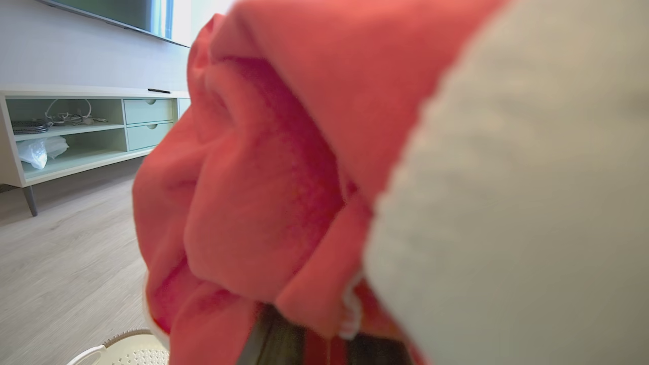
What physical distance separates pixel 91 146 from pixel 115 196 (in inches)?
14.64

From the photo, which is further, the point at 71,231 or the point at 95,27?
the point at 95,27

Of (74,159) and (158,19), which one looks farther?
(158,19)

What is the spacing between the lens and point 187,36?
1.998 meters

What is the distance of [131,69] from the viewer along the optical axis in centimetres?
165.0

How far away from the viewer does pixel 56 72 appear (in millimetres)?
1221

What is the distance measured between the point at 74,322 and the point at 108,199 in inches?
30.90

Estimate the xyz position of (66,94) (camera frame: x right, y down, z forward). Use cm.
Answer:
(-108.9, -37.2, 101.2)

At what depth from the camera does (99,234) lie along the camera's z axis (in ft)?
3.140

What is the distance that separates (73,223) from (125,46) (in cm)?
122.3

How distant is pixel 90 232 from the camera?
0.962 metres

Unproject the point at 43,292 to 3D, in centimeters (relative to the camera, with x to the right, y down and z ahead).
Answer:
(-80.7, 31.6, 67.8)

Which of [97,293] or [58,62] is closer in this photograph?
[97,293]

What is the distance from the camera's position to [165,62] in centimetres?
191.9

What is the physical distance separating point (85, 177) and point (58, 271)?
0.910m

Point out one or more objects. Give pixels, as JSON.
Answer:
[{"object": "pale green TV console", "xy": [76, 132]}]

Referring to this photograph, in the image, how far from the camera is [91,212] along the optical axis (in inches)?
42.83

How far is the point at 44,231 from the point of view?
3.025 ft
